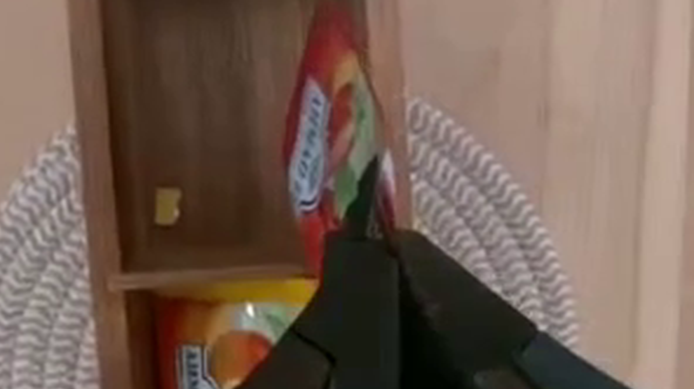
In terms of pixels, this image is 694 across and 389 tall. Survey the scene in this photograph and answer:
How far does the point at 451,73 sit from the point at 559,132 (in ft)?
0.129

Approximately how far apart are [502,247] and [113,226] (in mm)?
122

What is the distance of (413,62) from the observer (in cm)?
23.8

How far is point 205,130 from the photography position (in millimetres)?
217

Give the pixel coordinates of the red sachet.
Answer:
[334, 141]

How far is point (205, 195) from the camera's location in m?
0.218

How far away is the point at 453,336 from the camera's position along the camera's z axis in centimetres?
7.5

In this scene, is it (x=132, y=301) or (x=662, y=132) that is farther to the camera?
(x=662, y=132)

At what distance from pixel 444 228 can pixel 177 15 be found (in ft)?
0.338

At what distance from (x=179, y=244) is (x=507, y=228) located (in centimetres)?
10.2

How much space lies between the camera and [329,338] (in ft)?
0.239

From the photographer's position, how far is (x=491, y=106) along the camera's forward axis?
0.793 ft

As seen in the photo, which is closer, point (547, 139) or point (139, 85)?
point (139, 85)

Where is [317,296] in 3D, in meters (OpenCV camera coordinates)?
(-0.003, 0.011, 0.084)

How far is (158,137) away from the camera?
0.214 metres

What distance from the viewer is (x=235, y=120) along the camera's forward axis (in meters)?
0.218

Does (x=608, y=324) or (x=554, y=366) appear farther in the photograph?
(x=608, y=324)

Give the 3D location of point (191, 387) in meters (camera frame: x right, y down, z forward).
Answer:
(-0.041, 0.050, 0.199)
